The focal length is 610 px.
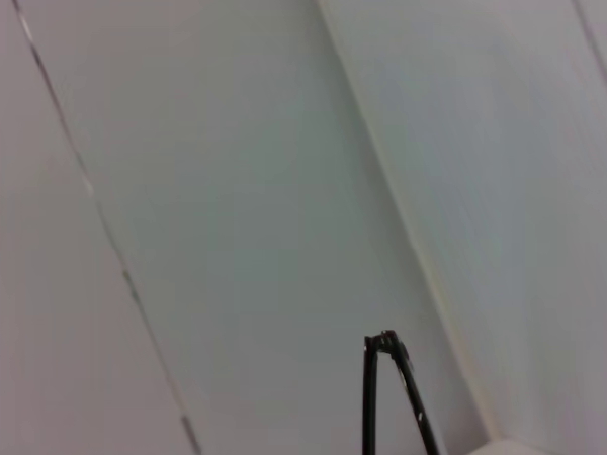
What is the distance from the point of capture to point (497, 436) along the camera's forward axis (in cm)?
85.6

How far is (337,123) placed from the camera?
788 mm

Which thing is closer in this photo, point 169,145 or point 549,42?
point 549,42

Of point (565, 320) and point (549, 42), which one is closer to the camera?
point (549, 42)

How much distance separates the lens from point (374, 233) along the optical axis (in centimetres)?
80.3

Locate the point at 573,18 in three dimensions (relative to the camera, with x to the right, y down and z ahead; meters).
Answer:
(0.215, -0.167, 0.496)

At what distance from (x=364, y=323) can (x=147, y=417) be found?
0.292 meters

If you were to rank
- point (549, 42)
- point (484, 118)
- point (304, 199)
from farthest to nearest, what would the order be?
point (304, 199), point (484, 118), point (549, 42)

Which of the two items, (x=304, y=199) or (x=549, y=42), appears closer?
(x=549, y=42)

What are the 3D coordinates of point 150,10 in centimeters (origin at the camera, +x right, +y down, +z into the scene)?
(-17.7, -25.1, 72.0)

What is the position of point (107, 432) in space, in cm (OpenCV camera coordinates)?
(-22.6, 23.7, 71.2)

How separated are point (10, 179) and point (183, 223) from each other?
19.0cm

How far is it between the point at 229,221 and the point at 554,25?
40.9 centimetres

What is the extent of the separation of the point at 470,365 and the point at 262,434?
11.84 inches

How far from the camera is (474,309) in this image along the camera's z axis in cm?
80.0

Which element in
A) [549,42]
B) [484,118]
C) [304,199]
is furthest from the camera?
[304,199]

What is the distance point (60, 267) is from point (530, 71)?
0.528m

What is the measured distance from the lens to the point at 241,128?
74.9 cm

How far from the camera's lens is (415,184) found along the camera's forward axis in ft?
2.617

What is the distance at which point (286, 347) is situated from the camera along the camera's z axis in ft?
2.521

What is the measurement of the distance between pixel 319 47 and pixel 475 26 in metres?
0.240

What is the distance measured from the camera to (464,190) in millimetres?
722

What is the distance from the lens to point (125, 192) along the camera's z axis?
708mm
